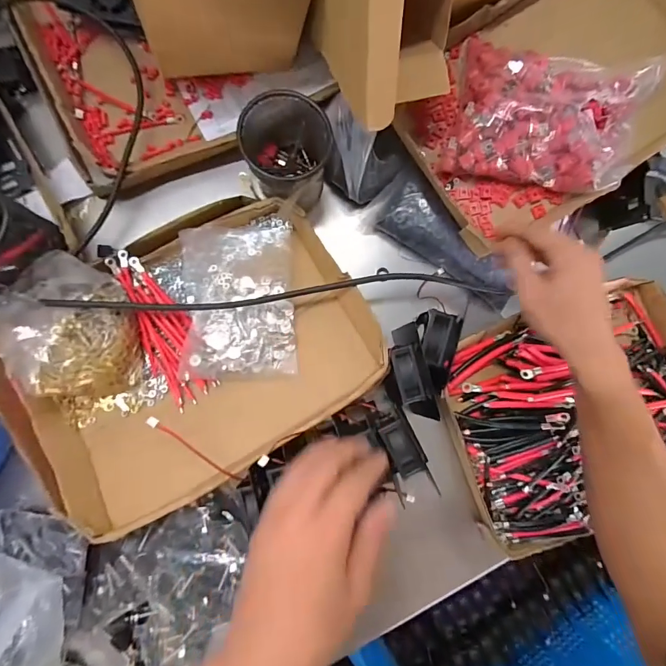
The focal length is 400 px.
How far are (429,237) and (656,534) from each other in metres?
0.335

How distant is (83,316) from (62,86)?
0.255m

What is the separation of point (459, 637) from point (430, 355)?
0.684m

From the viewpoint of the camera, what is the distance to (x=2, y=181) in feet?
1.468

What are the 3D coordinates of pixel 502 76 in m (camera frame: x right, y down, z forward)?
(0.173, -0.260, 0.402)

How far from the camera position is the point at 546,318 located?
321 millimetres

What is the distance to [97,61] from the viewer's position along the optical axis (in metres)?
0.460

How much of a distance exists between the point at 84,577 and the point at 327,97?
0.546 m

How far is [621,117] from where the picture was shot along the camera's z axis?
0.419 meters

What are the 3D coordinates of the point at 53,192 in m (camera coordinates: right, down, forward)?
(-0.307, -0.155, 0.459)

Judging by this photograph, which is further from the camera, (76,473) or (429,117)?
(429,117)

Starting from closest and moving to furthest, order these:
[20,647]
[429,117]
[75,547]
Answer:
[20,647] → [75,547] → [429,117]

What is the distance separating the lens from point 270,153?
0.448 metres

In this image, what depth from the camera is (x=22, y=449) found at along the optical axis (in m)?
0.405

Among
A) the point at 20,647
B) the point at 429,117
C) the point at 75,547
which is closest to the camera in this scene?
the point at 20,647

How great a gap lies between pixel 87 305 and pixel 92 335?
0.106 ft

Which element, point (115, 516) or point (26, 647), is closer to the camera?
point (26, 647)

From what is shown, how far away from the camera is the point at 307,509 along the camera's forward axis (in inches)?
9.82

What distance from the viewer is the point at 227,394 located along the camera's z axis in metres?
0.434

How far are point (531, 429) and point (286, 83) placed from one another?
18.98 inches

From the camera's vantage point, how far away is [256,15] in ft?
1.206

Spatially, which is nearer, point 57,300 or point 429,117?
point 57,300

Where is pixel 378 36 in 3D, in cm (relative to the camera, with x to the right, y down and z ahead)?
(3.1, -19.8, 26.7)
